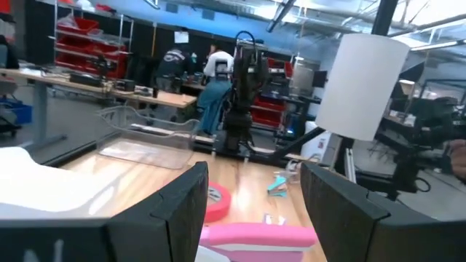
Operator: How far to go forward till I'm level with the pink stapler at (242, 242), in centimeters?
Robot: 14.5 cm
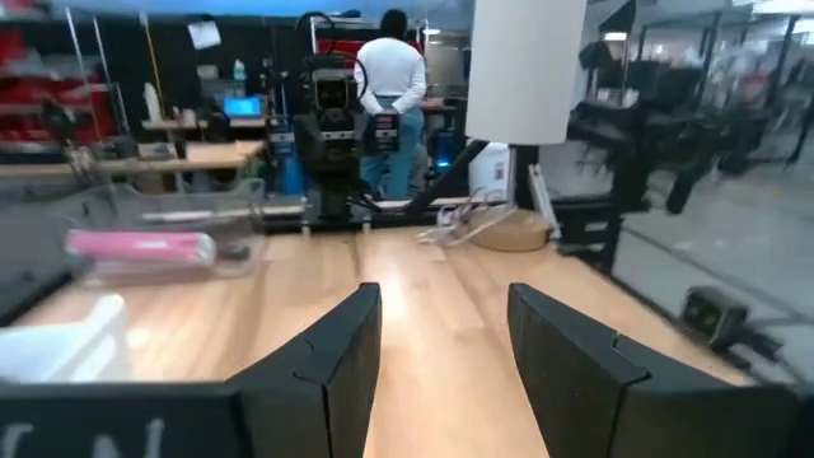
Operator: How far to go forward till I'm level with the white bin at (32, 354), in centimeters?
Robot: 19.5 cm
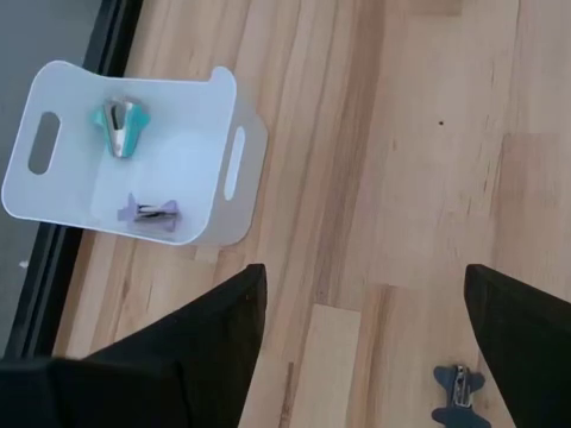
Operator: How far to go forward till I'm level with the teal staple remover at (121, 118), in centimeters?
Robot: 28.9 cm
